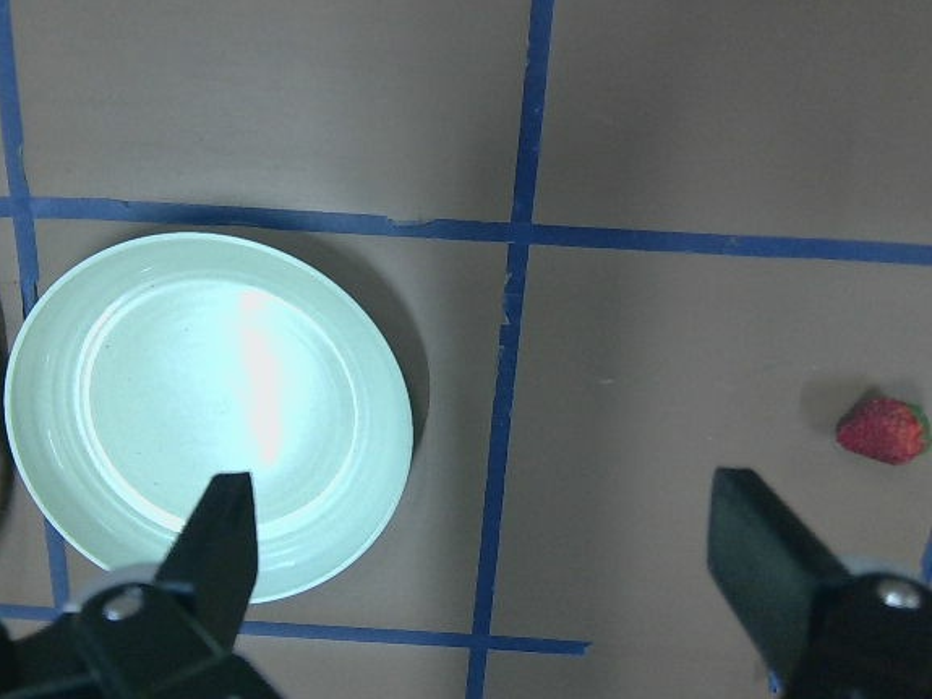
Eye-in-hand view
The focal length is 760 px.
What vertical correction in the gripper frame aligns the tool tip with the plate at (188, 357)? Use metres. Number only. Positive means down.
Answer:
0.031
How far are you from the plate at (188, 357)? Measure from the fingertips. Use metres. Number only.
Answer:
0.252
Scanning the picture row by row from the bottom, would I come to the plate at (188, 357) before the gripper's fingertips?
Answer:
no
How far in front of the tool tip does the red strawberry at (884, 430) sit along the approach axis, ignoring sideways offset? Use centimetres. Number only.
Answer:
19.6
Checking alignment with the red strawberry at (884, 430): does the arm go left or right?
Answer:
right
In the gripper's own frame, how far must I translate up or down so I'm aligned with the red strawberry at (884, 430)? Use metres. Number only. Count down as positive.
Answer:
0.060
